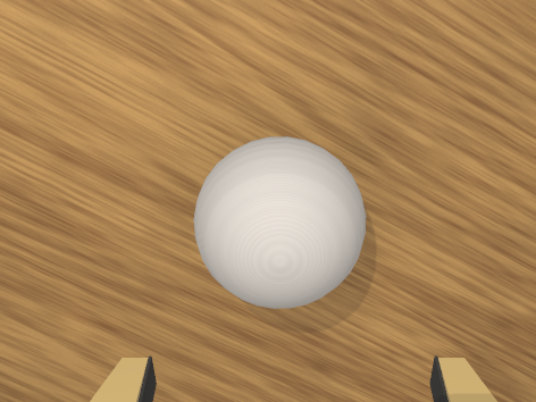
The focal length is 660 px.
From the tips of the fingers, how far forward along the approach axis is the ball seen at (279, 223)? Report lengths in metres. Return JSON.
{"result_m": 0.079}
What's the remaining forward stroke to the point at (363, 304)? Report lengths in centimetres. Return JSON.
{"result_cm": 12.7}
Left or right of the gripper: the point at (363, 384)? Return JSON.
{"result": "right"}
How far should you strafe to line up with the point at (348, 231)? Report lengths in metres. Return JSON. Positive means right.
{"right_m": 0.020}
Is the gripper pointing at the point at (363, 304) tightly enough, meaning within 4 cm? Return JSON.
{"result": false}
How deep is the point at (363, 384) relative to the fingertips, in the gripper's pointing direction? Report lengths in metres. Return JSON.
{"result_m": 0.118}
